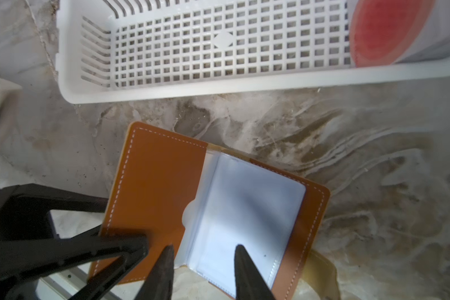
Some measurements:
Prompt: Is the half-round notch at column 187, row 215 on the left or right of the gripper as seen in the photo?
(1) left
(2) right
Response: 1

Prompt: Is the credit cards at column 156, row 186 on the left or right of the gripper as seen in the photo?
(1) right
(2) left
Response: 2

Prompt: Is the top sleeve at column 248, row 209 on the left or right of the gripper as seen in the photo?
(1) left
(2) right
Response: 2

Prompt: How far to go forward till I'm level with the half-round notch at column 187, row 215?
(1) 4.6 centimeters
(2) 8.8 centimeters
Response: 1

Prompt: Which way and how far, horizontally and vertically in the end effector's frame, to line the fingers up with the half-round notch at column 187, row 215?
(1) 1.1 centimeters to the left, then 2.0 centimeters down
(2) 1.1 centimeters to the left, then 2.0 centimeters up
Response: 1

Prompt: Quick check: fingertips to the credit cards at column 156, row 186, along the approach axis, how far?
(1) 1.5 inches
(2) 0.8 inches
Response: 1

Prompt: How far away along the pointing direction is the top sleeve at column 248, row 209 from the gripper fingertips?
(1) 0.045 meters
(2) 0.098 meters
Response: 1

